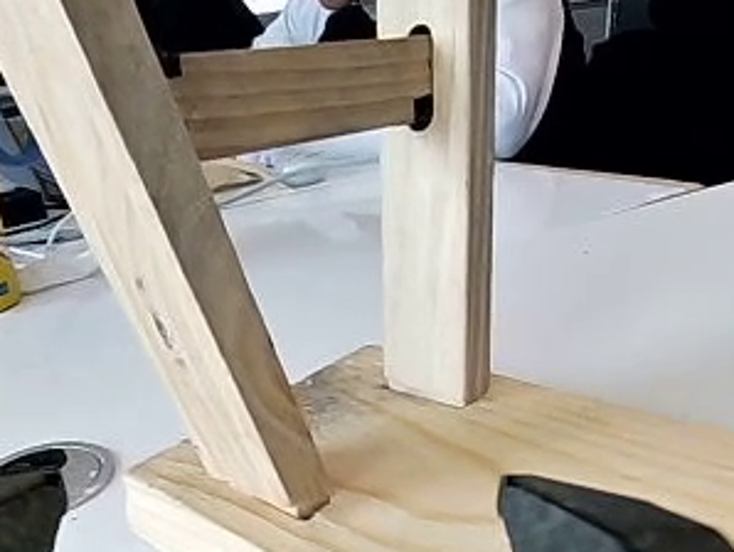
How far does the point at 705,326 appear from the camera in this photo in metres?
0.38

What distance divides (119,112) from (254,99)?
0.05m

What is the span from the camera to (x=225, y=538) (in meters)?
0.20

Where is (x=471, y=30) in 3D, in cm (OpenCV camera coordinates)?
(3.1, -7.3, 26.0)

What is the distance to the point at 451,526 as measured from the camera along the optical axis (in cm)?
19.7

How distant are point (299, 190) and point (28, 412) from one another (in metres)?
0.50

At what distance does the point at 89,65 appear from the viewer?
0.517ft

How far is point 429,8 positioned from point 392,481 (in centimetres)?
15.0

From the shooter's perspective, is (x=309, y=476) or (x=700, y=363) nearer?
(x=309, y=476)

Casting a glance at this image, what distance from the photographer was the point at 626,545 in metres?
0.07

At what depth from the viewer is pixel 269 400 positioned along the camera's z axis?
0.633 ft

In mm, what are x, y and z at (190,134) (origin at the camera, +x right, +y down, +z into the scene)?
(-43, -34, 190)

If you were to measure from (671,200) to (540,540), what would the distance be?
0.56 m

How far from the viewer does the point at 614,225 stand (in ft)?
1.82

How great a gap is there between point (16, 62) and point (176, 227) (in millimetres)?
49

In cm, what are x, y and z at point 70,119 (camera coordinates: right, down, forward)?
(-6.5, -3.4, 16.9)

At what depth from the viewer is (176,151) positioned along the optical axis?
0.569 feet

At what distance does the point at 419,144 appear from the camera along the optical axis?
27.1cm

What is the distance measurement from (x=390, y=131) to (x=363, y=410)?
3.80 inches
